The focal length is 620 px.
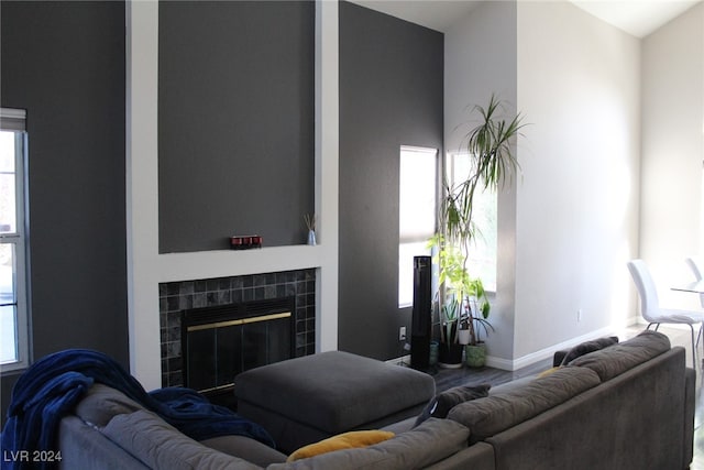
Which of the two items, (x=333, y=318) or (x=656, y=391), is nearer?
(x=656, y=391)

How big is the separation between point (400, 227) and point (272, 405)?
8.90 ft

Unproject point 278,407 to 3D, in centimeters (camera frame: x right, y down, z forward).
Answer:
(-40, 94, 338)

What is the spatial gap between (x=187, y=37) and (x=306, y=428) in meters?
2.61

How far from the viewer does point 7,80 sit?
11.1 ft

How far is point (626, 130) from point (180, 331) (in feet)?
18.4

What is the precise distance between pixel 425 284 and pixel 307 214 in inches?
50.9

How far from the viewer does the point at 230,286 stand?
14.4ft

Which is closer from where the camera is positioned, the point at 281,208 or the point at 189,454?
the point at 189,454

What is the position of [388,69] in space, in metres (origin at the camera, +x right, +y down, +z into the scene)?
(0.33, -1.47, 5.52)

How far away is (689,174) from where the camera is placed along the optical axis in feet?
23.2

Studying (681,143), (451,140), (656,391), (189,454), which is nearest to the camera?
(189,454)

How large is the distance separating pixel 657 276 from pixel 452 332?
3186 millimetres

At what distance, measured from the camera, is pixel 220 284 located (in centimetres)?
433

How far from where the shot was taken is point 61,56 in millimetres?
3570

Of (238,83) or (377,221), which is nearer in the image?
(238,83)

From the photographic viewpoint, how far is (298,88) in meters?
4.80

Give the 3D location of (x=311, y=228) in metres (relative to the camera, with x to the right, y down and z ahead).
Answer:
(-0.32, -0.05, 4.86)

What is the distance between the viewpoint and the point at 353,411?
10.5 ft

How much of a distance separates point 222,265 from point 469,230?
8.12ft

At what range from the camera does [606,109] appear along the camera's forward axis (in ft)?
22.3

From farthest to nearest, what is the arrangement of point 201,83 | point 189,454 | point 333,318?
point 333,318
point 201,83
point 189,454

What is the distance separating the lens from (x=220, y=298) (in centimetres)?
433
